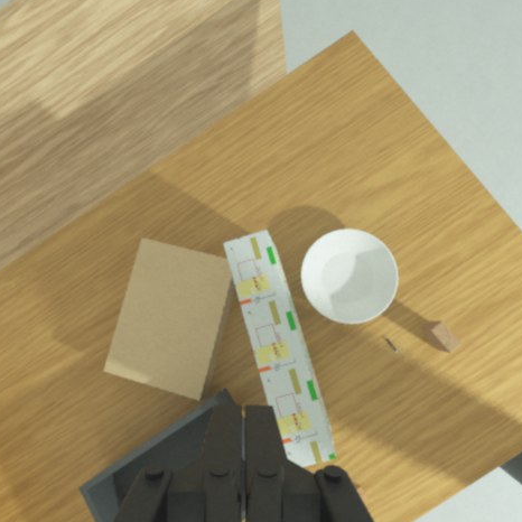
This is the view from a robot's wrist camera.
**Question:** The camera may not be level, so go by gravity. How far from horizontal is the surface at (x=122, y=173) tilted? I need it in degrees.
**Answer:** 90 deg

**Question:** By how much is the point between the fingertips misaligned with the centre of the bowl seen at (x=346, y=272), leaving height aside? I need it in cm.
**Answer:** 10.8 cm

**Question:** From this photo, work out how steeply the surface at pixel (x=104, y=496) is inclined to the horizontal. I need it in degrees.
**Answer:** 90 deg

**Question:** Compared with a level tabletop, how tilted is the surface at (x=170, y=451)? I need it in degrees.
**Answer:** 0 deg

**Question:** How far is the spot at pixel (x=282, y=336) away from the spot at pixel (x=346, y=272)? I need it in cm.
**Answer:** 17.8 cm

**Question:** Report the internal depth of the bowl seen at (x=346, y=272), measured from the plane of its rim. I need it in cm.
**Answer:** 3.0 cm

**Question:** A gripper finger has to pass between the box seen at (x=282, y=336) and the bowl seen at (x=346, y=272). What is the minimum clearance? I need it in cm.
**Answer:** 1.8 cm

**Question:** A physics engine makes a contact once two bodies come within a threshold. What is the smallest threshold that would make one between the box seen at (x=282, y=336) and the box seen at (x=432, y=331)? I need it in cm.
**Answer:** 13.5 cm

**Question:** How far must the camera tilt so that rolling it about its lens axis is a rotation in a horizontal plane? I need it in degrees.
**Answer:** 9 deg

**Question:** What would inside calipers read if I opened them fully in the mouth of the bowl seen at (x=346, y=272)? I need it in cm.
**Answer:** 10.9 cm

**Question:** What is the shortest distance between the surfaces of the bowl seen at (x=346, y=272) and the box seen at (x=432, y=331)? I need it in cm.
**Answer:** 4.7 cm

